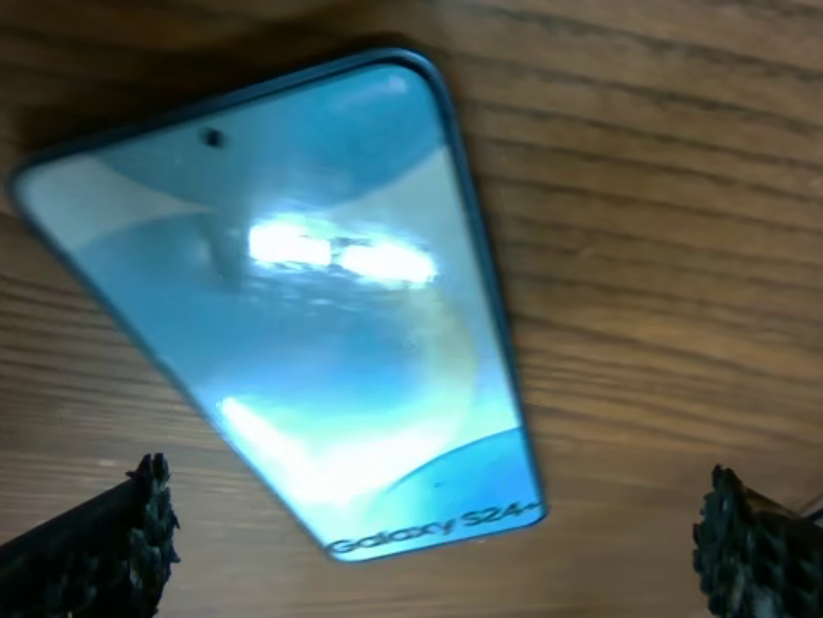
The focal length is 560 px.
### What lateral and vertical jog brings the TCP onto the line toward the slim blue-screened phone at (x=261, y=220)? Report lengths in m. Count left and up as positive.
0.032, 0.043

### How far forward must the end effector still travel before its fingertips draw level with the slim blue-screened phone? Report lengths in m.
0.025

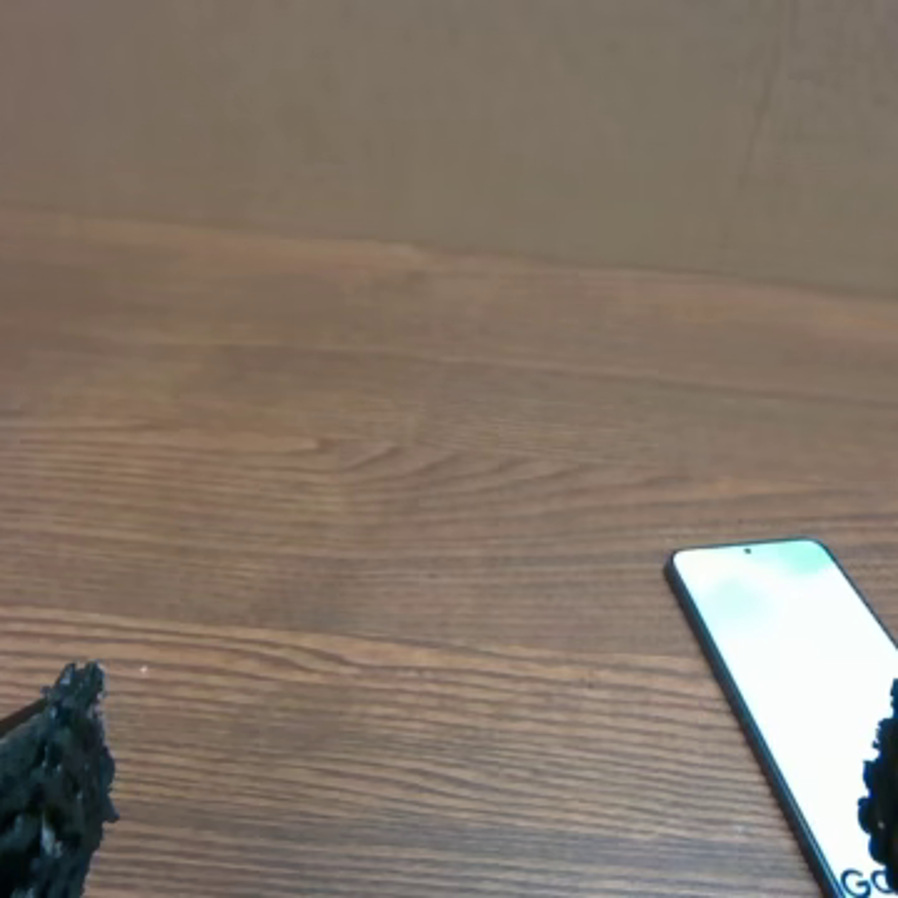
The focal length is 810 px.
### How far forward must the end effector still travel before its fingertips draw level with the phone? Report lengths in m.
0.171

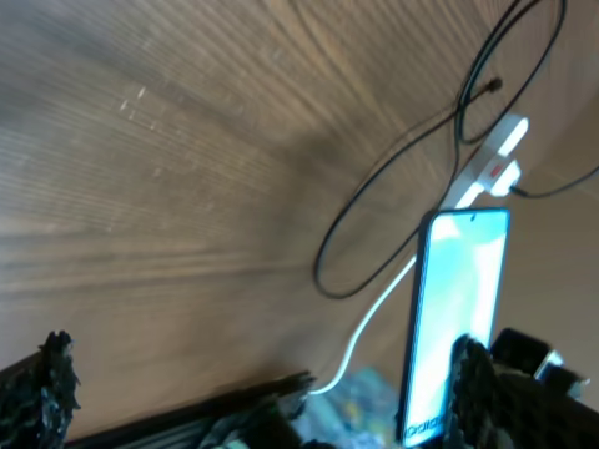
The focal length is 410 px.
### How far forward must the end effector still travel before its fingertips draw level with the phone? Report lengths in m.
0.146

